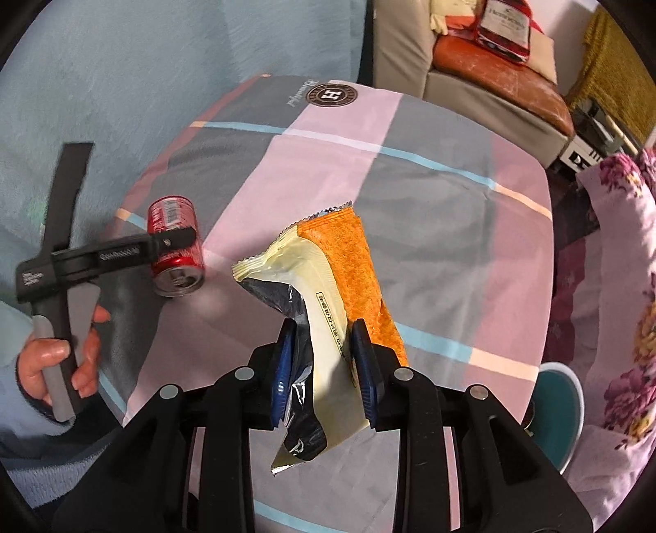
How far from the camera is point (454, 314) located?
0.201 m

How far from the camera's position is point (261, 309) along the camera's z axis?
0.219 m

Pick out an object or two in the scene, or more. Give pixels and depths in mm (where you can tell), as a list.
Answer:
- beige sofa (471, 61)
- can (179, 262): 188 mm
- floral cushion (615, 267)
- red box (504, 24)

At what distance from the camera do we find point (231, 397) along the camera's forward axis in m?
0.065

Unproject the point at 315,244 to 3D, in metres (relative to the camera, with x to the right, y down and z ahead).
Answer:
(-0.004, -0.010, 0.126)

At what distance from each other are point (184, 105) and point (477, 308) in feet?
1.844

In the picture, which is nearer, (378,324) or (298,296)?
(298,296)

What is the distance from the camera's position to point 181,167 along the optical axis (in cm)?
30.5

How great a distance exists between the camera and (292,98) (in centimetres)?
35.0

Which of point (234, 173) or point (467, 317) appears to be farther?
point (234, 173)

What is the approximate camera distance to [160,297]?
0.751ft

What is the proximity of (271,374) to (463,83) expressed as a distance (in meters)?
1.060

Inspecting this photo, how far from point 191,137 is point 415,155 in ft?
1.119

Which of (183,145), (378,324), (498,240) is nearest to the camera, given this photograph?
(378,324)

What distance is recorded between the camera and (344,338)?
0.111 meters

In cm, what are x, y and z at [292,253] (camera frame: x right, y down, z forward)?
(-1.5, -0.6, 12.0)

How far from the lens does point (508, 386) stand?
0.170 meters

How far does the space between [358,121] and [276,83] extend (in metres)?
0.206
